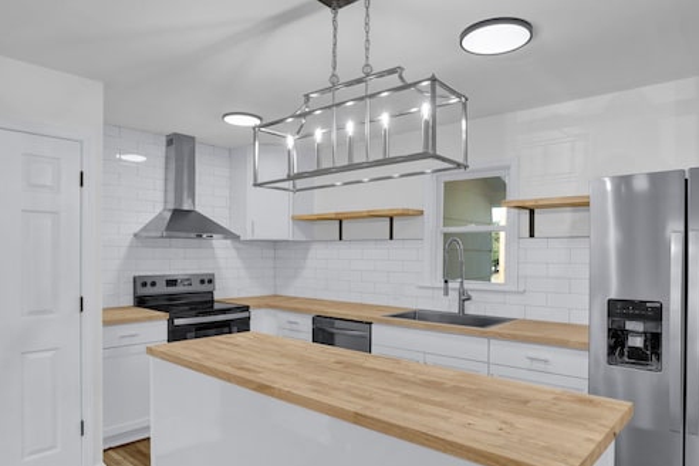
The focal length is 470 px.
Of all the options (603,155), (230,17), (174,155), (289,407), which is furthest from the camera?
(174,155)

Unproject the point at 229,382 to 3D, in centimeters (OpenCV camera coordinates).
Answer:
(-47, 59, 181)

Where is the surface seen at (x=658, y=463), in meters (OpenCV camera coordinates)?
(1.51, 1.13, 2.23)

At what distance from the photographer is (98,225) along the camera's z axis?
2954 millimetres

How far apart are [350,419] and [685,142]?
2.75 meters

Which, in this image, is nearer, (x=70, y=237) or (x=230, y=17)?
(x=230, y=17)

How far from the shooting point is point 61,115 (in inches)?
112

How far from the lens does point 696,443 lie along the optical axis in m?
2.14

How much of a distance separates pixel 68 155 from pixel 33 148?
186mm

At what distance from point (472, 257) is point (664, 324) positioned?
1.86 meters

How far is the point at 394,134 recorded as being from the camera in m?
4.26

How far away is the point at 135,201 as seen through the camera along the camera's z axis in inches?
163

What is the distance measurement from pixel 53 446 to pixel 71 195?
1.50 meters

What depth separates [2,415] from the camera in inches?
100

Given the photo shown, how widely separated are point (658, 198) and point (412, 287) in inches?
82.9

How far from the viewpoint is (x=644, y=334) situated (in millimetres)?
2305

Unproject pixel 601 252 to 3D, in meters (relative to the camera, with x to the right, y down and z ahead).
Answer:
(1.32, 0.10, 2.45)

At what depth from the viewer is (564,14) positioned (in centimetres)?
211

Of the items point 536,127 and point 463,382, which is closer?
point 463,382

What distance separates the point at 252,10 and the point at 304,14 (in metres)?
0.23

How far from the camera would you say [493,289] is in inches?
142

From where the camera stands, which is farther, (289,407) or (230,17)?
(230,17)

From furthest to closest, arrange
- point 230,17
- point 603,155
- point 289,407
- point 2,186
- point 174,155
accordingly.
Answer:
point 174,155
point 603,155
point 2,186
point 230,17
point 289,407
